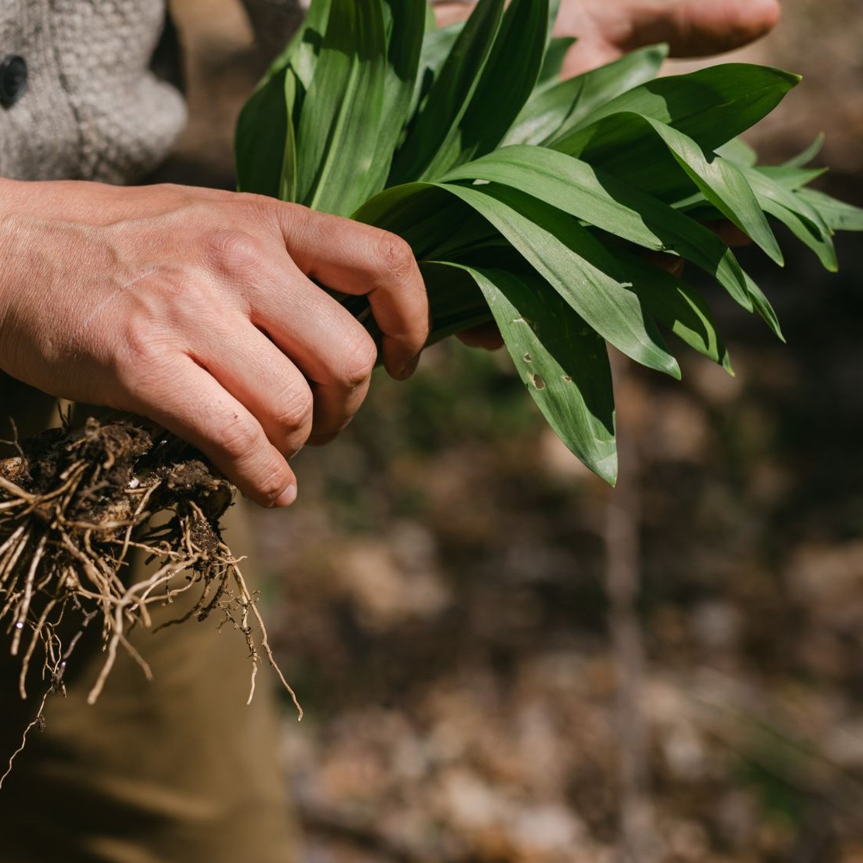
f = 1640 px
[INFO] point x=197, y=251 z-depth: 448 mm
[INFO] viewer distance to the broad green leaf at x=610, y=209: 508 mm
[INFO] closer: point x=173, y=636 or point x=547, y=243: Point x=547, y=243
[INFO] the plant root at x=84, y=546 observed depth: 498 mm
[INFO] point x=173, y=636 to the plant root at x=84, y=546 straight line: 156 mm
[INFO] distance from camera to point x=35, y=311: 448 mm
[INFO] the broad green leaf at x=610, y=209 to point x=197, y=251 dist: 141 mm
